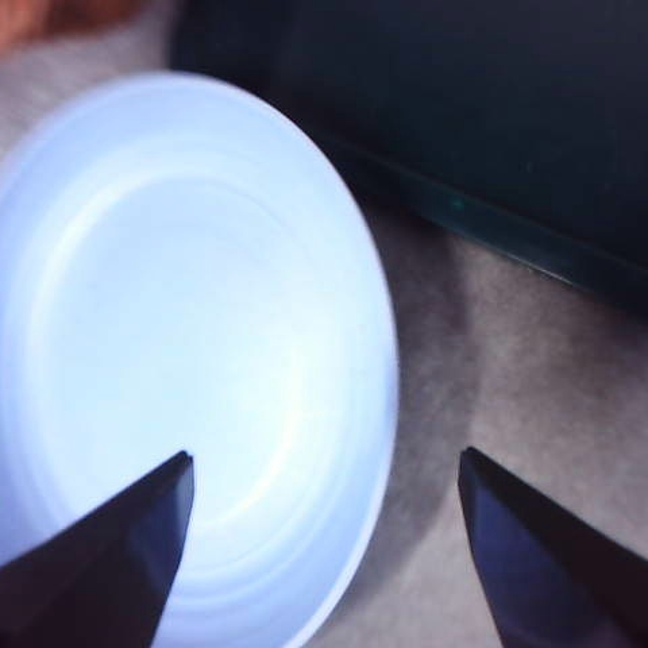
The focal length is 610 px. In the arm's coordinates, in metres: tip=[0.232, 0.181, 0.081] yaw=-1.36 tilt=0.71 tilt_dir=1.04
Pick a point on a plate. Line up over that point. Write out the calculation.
Plate: pixel (153, 351)
Where the gripper would land: (436, 443)
Gap right in the picture ≈ -0.109 m
Gap up in the picture ≈ 0.026 m
Picture right, in the arm's axes = (cos(yaw), sin(yaw)) = (cos(-1.36), sin(-1.36)) = (0.209, -0.978)
Picture up, in the arm's axes = (-sin(yaw), cos(yaw)) = (0.978, 0.209)
Move = gap right · picture right + gap up · picture up = -0.109 · (0.209, -0.978) + 0.026 · (0.978, 0.209) = (0.003, 0.112) m
Goal = tip + move = (0.232, 0.181) + (0.003, 0.112) = (0.235, 0.293) m
Distance to move = √(0.003² + 0.112²) = 0.112 m
Lined up before the move (within 0.02 m)? 0.112 ≥ 0.02, so no
